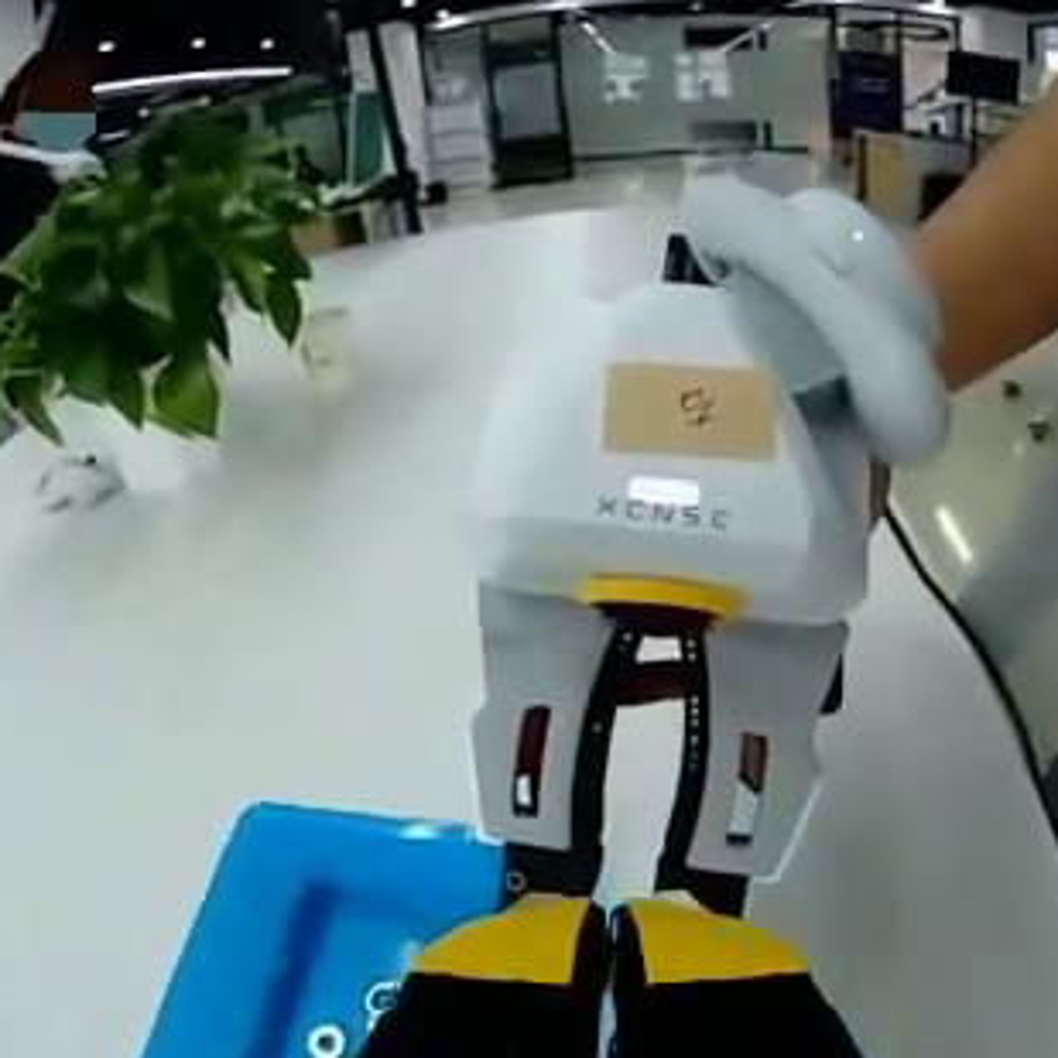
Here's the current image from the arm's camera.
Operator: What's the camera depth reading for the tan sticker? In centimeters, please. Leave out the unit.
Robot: 11
